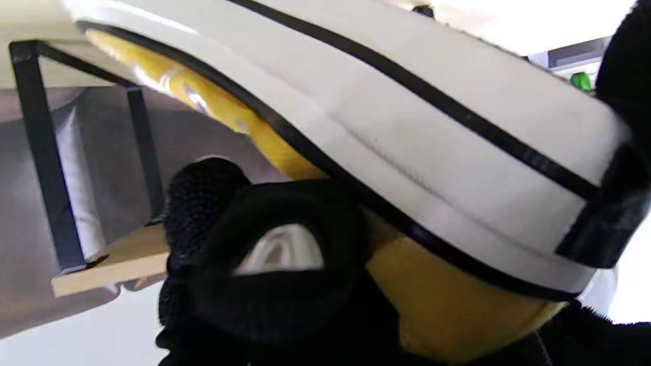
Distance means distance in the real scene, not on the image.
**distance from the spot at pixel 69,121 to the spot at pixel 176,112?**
10.5 cm.

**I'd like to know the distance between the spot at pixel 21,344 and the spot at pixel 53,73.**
26.4 cm.

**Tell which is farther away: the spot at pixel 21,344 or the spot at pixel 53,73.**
The spot at pixel 21,344.

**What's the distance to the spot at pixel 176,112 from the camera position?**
49.4 cm.

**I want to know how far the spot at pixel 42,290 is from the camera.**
41.5 cm.

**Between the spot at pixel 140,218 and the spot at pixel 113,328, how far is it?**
11.7 cm.

